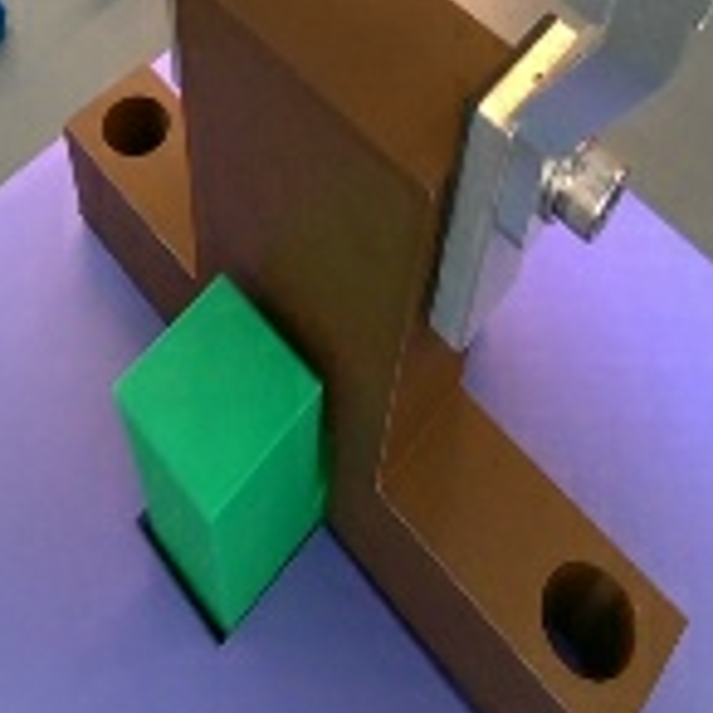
So how far away from us is the spot at (26, 651) in this picture, in inches?
7.1 inches
Give me the depth of the green block seen at (222, 432). (in inches)
5.7 inches
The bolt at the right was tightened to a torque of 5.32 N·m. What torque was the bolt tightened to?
The bolt was tightened to 5.32 N·m.
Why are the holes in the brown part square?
They're round, not square.
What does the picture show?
A green block stands in a slot on a purple surface, beside a brown bracket-like part with holes and a metal piece with a bolt attached.
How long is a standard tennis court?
About 23.77 metres (78 feet).
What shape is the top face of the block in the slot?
Its top face is roughly square.
